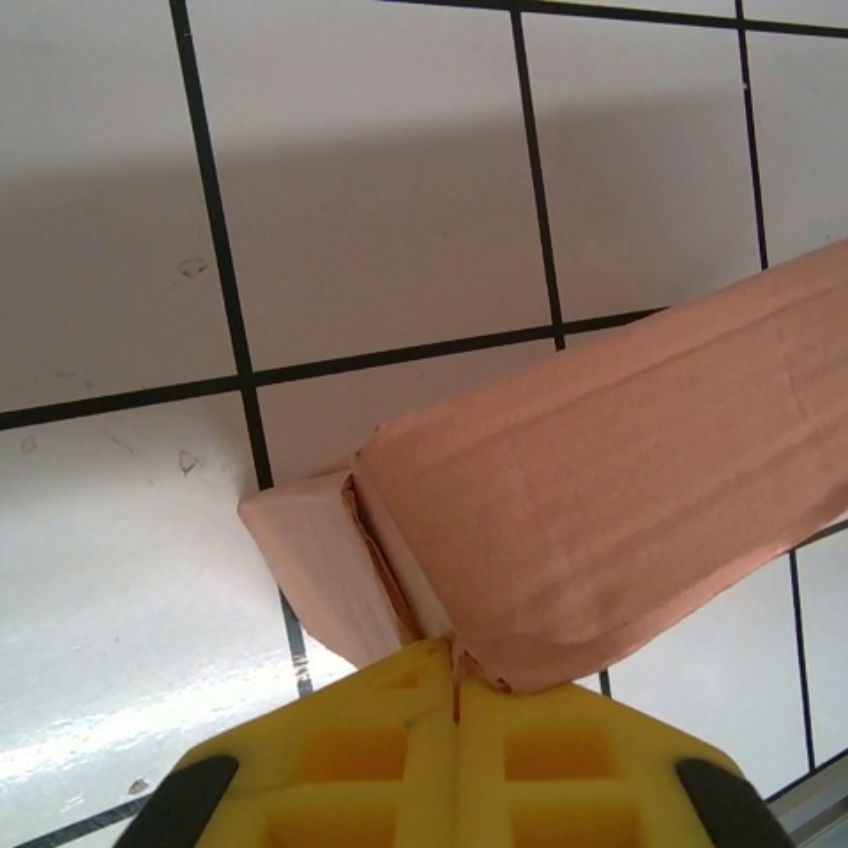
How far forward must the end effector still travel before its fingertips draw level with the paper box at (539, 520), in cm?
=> 0.8 centimetres
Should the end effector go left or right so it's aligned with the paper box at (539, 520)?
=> right
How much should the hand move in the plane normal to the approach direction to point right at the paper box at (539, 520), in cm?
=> right by 1.1 centimetres; up by 2.1 centimetres
